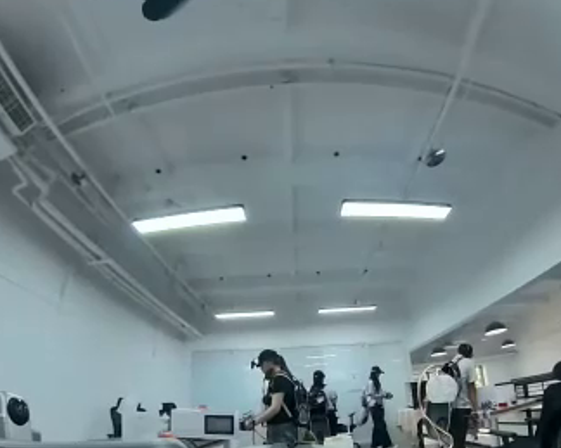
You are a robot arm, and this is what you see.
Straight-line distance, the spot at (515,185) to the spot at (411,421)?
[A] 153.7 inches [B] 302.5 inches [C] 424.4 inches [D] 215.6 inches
A
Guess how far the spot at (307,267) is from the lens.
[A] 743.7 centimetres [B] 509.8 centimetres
B
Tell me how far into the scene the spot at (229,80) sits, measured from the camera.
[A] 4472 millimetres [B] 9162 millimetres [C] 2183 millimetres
C
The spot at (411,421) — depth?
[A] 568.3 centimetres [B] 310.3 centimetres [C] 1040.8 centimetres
B
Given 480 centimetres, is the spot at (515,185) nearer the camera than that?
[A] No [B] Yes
B
